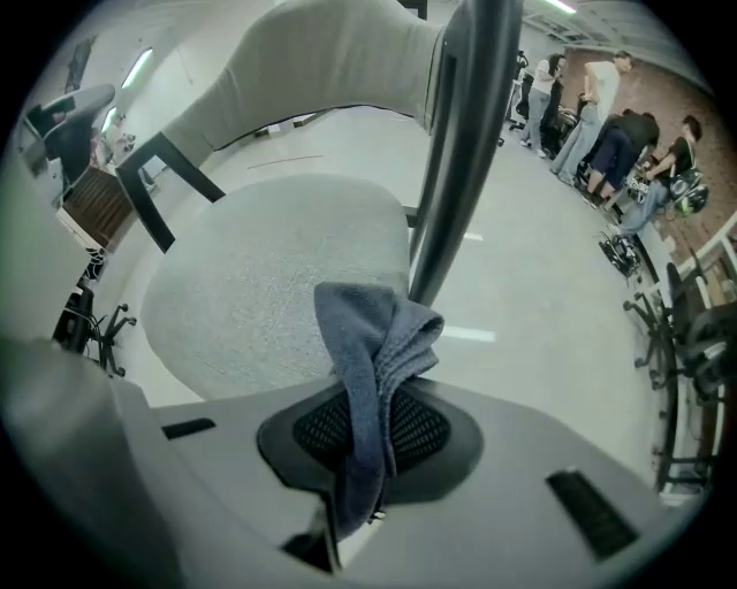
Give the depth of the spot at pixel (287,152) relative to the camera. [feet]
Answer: about 4.7 feet
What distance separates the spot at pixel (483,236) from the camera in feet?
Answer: about 2.8 feet
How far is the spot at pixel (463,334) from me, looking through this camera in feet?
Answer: about 2.2 feet
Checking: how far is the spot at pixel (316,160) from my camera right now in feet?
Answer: about 4.1 feet
